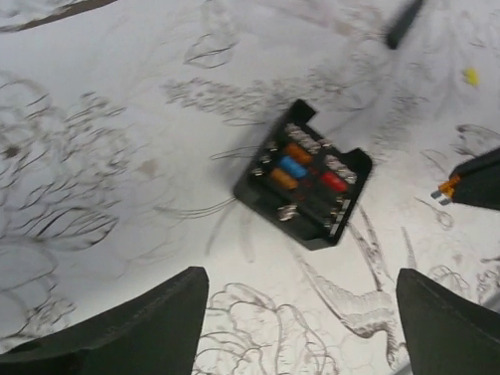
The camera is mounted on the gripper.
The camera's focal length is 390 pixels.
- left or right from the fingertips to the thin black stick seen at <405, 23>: Right.
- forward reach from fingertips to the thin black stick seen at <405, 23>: 14 inches.
